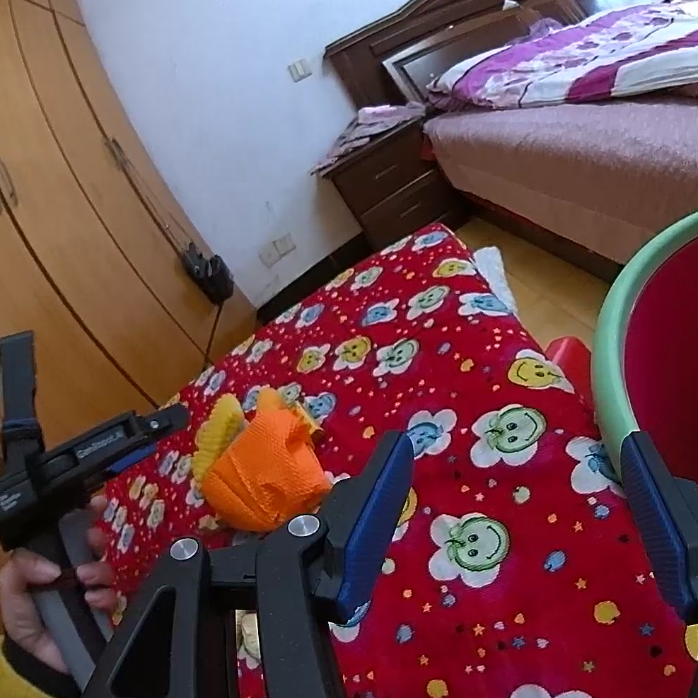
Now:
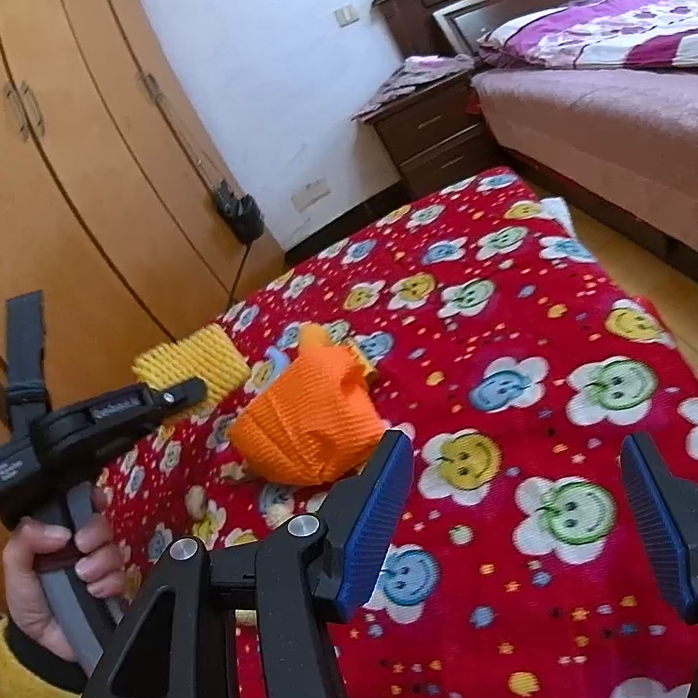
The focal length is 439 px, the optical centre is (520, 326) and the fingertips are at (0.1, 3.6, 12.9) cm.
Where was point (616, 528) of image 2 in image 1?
[510, 556]
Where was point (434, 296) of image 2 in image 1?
[370, 357]
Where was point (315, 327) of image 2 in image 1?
[271, 390]
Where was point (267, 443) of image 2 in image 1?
[232, 496]
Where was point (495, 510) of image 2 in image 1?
[413, 544]
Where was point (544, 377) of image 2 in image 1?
[453, 427]
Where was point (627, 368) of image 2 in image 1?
[521, 414]
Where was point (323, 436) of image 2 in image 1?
[275, 488]
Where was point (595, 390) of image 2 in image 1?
[493, 436]
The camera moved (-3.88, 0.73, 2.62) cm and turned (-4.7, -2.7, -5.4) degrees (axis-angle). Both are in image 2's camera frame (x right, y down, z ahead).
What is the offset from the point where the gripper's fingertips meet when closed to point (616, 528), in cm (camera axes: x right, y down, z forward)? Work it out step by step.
Match in image 1: (510, 556)
Lens distortion: too large to triangulate
Estimated depth: about 14.1 cm
Right of the camera: about 3.4 cm
Down from the camera: about 7.2 cm
From the fingertips = (right, down, depth) - fingertips = (3.4, 7.2, 14.1) - (0.1, 3.6, 12.9) = (3.3, 3.6, 1.2) cm
If I closed now, would that point be between the fingertips? no
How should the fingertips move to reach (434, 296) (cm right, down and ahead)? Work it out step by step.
Match in image 1: (370, 357)
Lens distortion: too large to triangulate
Estimated depth: about 29.0 cm
Right of the camera = (x - centre x) * depth / focal length = (434 - 520) * 29.0 / 439 = -5.7 cm
Down from the camera = (y - centre y) * depth / focal length = (296 - 326) * 29.0 / 439 = -2.0 cm
From the fingertips = (right, down, depth) - fingertips = (-5.7, -2.0, 29.0) - (0.1, 3.6, 12.9) = (-5.8, -5.6, 16.1) cm
If I closed now, would that point be between the fingertips? no
